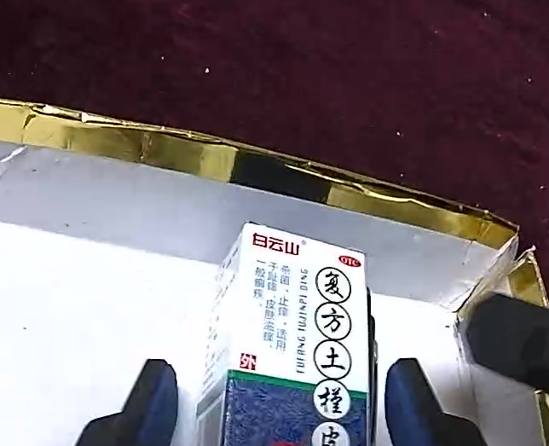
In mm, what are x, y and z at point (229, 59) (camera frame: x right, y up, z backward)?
(-19, 69, -214)

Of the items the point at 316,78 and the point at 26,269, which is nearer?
the point at 26,269

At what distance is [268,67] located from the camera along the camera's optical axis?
22.0 cm

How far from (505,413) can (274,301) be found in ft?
0.29

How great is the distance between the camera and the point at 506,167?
0.834 feet

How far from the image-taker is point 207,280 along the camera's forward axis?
0.15 m

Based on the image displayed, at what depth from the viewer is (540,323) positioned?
0.10 m

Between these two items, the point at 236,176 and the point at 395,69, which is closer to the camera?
the point at 236,176

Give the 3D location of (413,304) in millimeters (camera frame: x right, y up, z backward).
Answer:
(48, -28, -173)

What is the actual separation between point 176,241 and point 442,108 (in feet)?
0.56

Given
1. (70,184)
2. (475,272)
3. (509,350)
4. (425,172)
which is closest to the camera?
(509,350)

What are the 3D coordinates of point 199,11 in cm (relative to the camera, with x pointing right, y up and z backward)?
(-3.4, 9.7, -22.5)

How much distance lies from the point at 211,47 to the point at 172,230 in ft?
0.34

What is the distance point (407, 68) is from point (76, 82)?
172 millimetres

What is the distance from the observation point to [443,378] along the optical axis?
160 mm

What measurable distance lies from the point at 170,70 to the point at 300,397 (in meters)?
0.14

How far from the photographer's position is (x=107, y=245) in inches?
5.67

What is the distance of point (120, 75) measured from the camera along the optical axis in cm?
18.6

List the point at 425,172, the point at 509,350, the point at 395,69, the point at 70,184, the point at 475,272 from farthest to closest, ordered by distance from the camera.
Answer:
the point at 395,69
the point at 425,172
the point at 475,272
the point at 70,184
the point at 509,350

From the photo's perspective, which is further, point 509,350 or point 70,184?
point 70,184

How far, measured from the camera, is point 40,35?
7.17 inches

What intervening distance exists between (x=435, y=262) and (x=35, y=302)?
11.9 centimetres

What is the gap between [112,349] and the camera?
129mm
